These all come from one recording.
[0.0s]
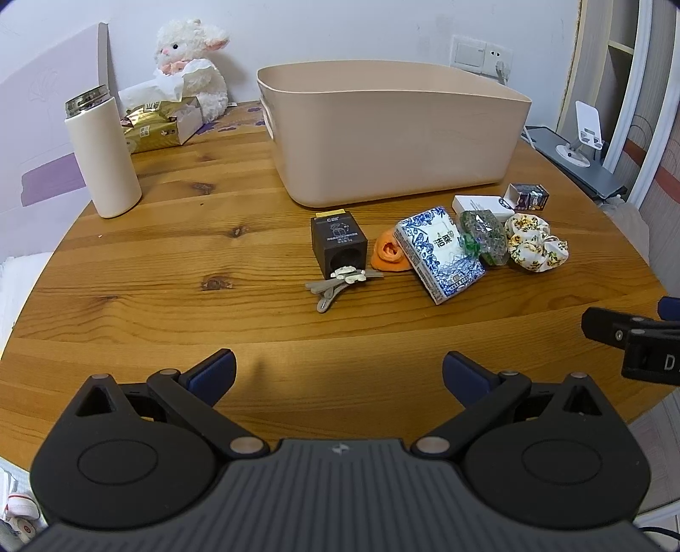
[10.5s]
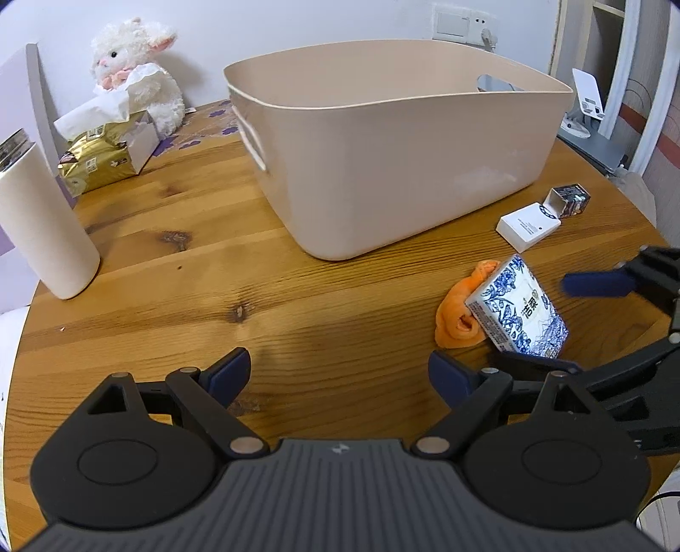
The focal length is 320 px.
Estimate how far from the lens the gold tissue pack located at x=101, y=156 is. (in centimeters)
About 29.3 cm.
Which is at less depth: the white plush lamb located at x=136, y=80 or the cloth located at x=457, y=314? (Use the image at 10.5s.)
The cloth.
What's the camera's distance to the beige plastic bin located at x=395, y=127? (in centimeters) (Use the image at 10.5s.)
About 13.7 cm.
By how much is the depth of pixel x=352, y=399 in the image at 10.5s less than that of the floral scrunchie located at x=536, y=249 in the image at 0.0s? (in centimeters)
6.6 cm.
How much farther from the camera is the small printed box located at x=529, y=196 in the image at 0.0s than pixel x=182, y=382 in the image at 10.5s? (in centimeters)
20.3 cm.
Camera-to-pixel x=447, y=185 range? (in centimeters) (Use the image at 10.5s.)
About 19.2 cm.
